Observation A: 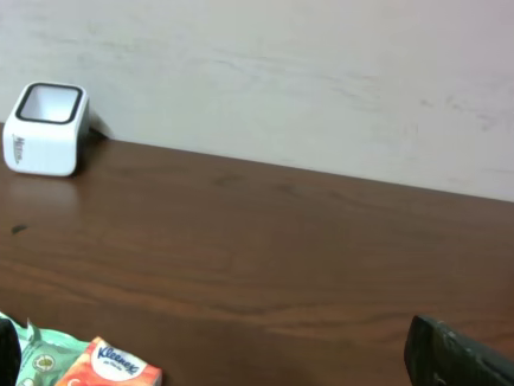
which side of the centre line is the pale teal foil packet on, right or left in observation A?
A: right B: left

B

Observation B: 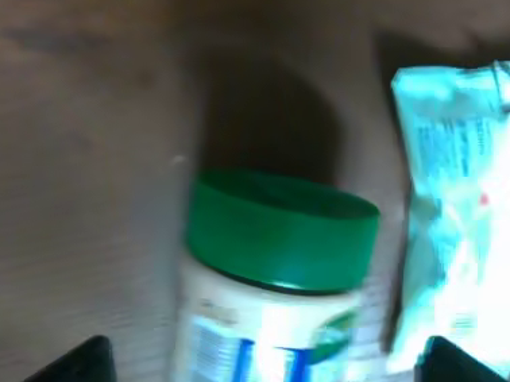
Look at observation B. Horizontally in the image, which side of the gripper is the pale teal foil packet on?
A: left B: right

B

